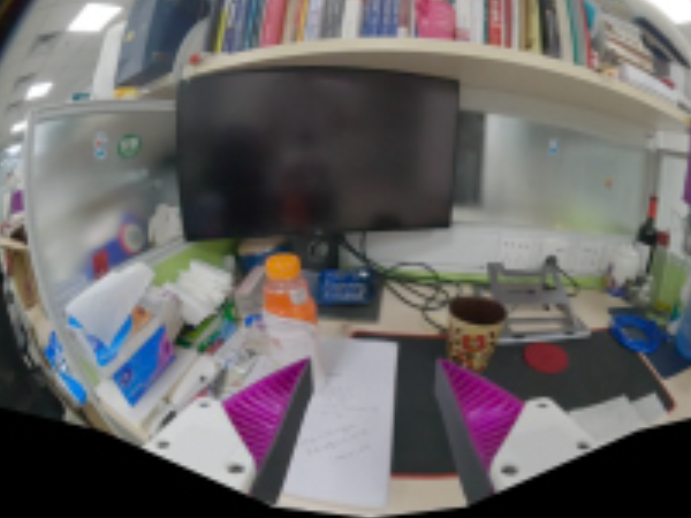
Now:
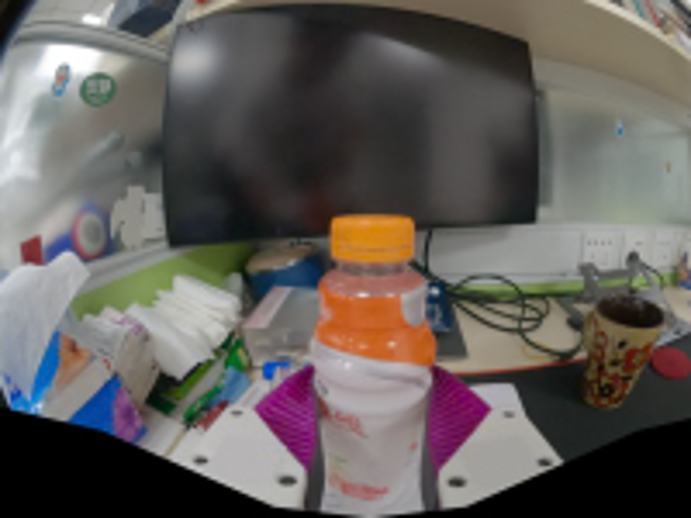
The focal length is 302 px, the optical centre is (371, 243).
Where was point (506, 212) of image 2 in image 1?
[425, 220]
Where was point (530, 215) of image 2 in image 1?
[445, 223]
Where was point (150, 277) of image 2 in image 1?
[174, 263]
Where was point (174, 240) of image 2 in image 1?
[189, 237]
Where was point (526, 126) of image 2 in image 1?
[446, 154]
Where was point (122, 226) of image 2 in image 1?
[155, 232]
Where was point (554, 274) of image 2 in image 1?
[473, 266]
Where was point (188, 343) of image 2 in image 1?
[201, 304]
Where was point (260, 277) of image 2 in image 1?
[247, 258]
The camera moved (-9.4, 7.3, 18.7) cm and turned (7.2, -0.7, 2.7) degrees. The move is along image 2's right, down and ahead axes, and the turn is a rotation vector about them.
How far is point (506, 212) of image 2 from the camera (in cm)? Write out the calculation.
Match in image 1: (425, 220)
Lens distortion: too large to triangulate
Depth: about 43.1 cm
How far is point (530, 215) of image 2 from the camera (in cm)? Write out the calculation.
Match in image 1: (445, 223)
Lens distortion: too large to triangulate
Depth: about 44.1 cm
